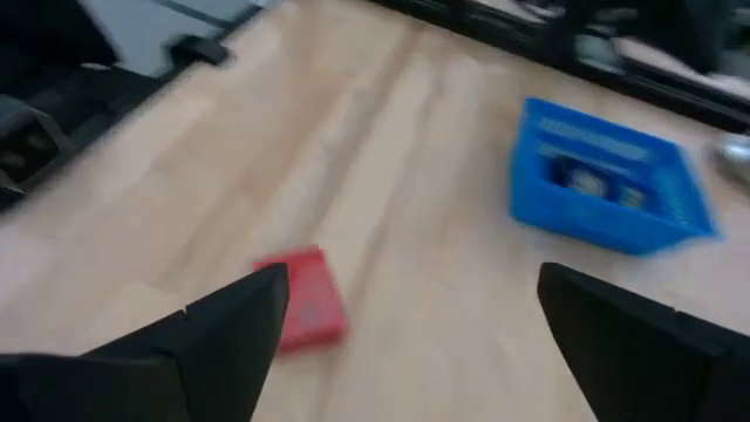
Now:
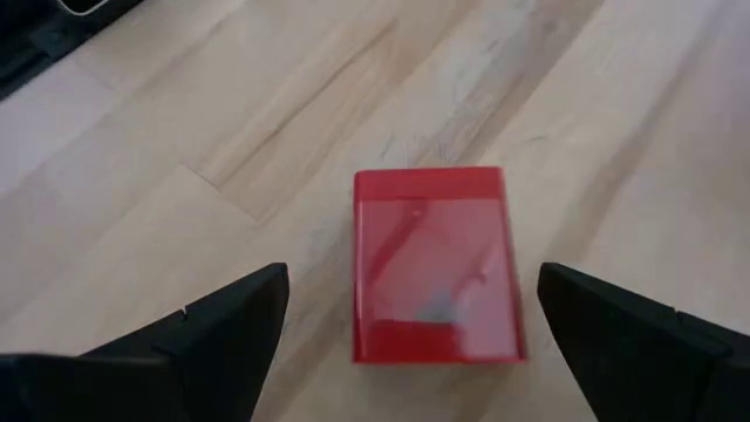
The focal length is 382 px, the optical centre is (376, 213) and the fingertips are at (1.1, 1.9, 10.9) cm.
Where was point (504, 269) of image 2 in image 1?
[331, 293]
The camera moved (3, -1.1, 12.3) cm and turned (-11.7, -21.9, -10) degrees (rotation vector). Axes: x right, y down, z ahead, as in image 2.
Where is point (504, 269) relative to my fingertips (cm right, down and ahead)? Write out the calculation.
Same point in image 1: (331, 293)
Lens distortion: small
Corrected for the turn = (331, 293) rotated by (11.7, 21.9, 10) degrees = (472, 218)
Parallax in y = 218 - 269 = -51 px
Pixels from centre = 218 - 213 = 5 px
Depth = (focal length * move down - pixels from centre * move ahead) / parallax = (382 * (-1.1) - 5 * 12.3) / (-51) = (-420.2 - 61.5) / (-51) = -481.7 / (-51) = 9.4 cm
Right of the camera = (x - centre x) * depth / focal length = (504 - 376) * 9.4 / 382 = 3.1 cm
Down from the camera = (y - centre y) * depth / focal length = (269 - 213) * 9.4 / 382 = 1.4 cm
Offset = (right, down, depth) - fingertips = (3.1, 1.4, 9.4) - (1.1, 1.9, 10.9) = (2.0, -0.5, -1.5) cm
Between the fingers? maybe
